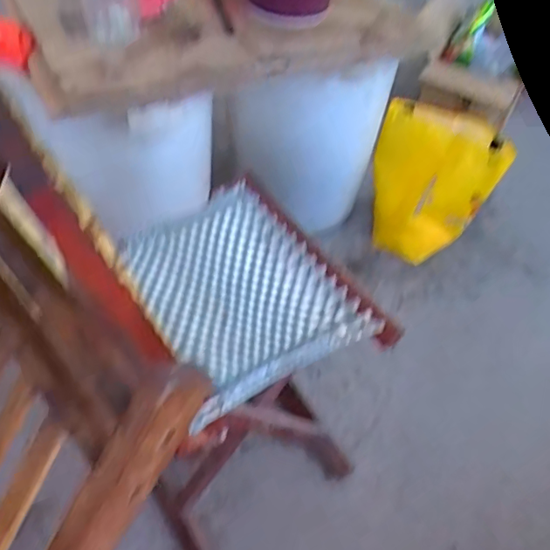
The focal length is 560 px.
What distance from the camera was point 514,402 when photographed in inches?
42.96

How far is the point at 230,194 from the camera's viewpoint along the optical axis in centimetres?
85.2

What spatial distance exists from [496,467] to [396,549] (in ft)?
0.813

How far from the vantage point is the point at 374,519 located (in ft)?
3.046

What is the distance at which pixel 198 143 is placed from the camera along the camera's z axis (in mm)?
1040

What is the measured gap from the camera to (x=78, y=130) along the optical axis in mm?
857

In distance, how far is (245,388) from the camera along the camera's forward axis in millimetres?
628

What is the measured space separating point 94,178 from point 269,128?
1.047ft

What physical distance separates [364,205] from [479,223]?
0.990 feet

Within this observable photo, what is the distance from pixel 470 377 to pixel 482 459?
0.589ft

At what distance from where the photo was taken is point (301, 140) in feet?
3.466

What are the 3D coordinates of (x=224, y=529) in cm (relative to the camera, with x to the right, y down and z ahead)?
(-8.2, 41.5, 90.8)

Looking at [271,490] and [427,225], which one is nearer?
[271,490]

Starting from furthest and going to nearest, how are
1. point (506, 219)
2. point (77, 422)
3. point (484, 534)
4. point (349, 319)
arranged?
point (506, 219) > point (484, 534) > point (349, 319) > point (77, 422)

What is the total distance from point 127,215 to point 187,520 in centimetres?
55.6

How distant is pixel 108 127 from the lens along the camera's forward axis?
2.888ft

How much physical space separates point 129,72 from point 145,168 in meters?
0.169

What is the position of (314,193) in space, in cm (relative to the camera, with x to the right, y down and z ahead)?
(8.5, -17.5, 119.4)

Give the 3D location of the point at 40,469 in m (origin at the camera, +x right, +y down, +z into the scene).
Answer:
(-0.195, 0.161, 0.463)

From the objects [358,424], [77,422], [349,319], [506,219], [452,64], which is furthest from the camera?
[452,64]

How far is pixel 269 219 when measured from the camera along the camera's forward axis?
2.676 feet

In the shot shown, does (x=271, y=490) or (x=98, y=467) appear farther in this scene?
(x=271, y=490)

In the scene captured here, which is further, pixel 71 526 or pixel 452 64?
pixel 452 64
